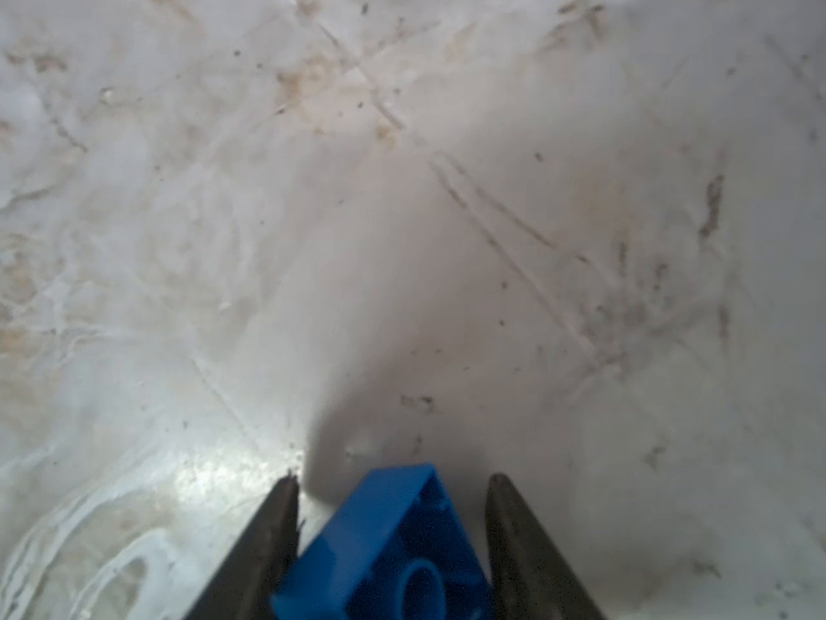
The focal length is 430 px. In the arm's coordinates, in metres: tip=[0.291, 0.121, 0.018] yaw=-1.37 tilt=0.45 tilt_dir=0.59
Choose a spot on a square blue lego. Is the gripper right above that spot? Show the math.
Square blue lego: at (366, 555)
Spot straight below the gripper: (388, 498)
Gap right in the picture ≈ 0.001 m
Gap up in the picture ≈ 0.005 m, after correcting for the viewing angle (in raw pixels, the point is below the landing spot)
Picture right, in the arm's axes = (cos(yaw), sin(yaw)) = (cos(-1.37), sin(-1.37)) = (0.199, -0.980)
Picture up, in the arm's axes = (-sin(yaw), cos(yaw)) = (0.980, 0.199)
Move = gap right × picture right + gap up × picture up = 0.001 × (0.199, -0.980) + 0.005 × (0.980, 0.199) = (0.005, 0.000) m
New position = tip + move = (0.291, 0.121) + (0.005, 0.000) = (0.296, 0.121) m
Distance to move = √(0.005² + 0.000²) = 0.005 m
Lined up (within 0.02 m)? 0.005 < 0.02, so yes
